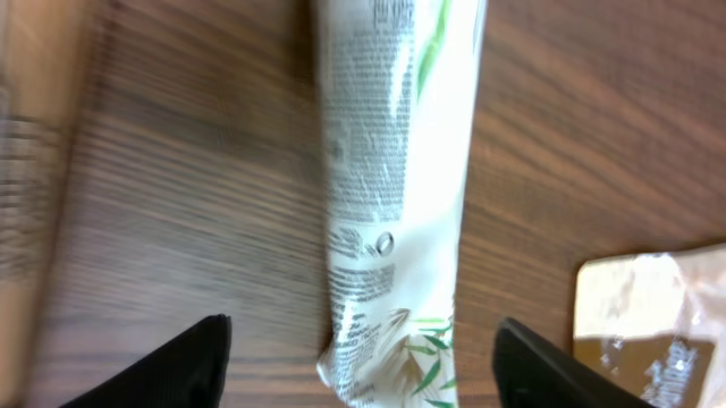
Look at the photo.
Prompt: How much do the fingers need to go left or right to get in line with the packet located at (651, 295)? Use a full sentence.
Response: To line the gripper up with the packet located at (651, 295), it needs to move 158 mm right.

Prompt: 200 mm forward along the gripper axis — would that still leave it short of the packet located at (651, 295)?
Response: No

